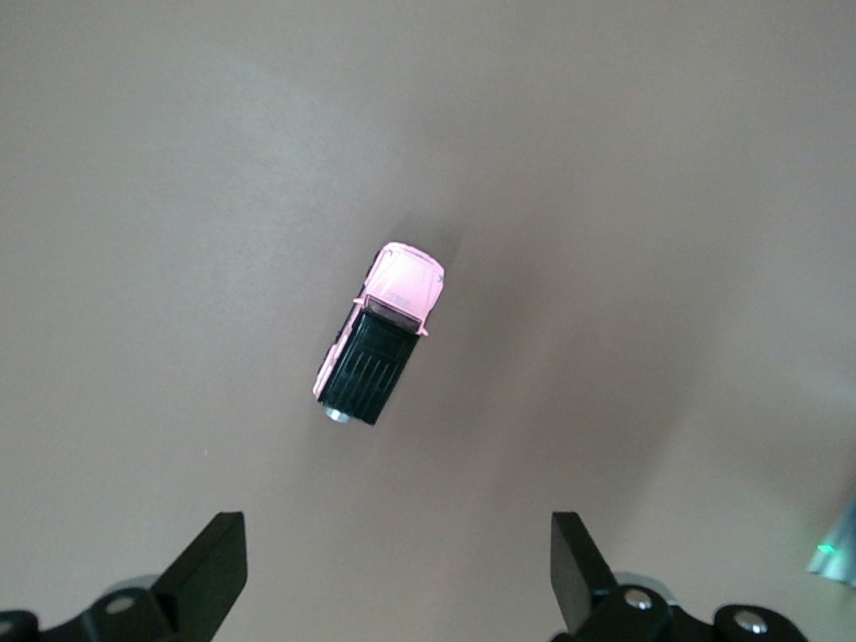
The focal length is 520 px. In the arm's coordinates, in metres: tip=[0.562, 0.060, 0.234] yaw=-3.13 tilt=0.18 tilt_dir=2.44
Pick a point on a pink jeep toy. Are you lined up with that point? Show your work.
Pink jeep toy: pixel (367, 357)
Spot straight below the gripper: (378, 362)
Gap right in the image ≈ -0.007 m
Gap up in the image ≈ 0.003 m
Image right, in the arm's axes = (cos(yaw), sin(yaw)) = (cos(-3.13), sin(-3.13)) = (-1.000, -0.012)
Image up, in the arm's axes = (-sin(yaw), cos(yaw)) = (0.012, -1.000)
Move = gap right × image right + gap up × image up = -0.007 × (-1.000, -0.012) + 0.003 × (0.012, -1.000) = (0.007, -0.003) m
New position = tip + move = (0.562, 0.060) + (0.007, -0.003) = (0.569, 0.057) m
Distance to move = √(0.007² + (-0.003)²) = 0.008 m
Lined up (within 0.02 m)? 0.008 < 0.02, so yes
